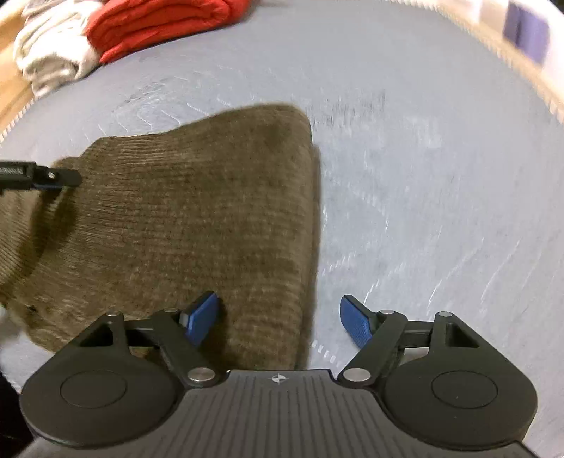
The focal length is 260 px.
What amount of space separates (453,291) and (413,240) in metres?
0.066

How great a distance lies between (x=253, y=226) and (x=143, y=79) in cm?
63.4

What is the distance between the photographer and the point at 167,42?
70.3 centimetres

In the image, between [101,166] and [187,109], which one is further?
[187,109]

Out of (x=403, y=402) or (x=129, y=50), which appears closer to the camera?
(x=403, y=402)

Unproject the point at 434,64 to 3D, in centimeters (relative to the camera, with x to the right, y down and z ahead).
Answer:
(35.4, -40.4, 43.9)

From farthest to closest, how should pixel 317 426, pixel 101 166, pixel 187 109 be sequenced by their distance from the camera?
pixel 187 109
pixel 101 166
pixel 317 426

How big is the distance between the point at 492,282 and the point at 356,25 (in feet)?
2.612

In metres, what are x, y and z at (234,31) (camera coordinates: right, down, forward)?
(-0.155, -0.667, 0.649)

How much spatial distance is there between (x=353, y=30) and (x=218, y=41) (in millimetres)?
396

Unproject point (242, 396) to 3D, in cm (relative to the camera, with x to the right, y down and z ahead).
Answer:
(-0.9, 3.6, 5.2)

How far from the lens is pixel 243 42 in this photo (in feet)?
1.875

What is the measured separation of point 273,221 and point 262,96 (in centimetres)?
29.6

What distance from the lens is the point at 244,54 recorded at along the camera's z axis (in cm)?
52.0

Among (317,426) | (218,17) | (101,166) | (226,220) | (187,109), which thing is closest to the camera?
(317,426)

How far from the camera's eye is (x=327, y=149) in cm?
31.4

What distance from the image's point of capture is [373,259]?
23.6 cm

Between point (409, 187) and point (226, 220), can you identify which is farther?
point (409, 187)

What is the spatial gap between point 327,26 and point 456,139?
0.580 m

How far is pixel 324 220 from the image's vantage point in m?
0.262

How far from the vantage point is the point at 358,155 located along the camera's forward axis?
0.304 metres

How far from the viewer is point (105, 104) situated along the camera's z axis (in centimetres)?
50.3

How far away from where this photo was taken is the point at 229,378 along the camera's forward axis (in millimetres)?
58
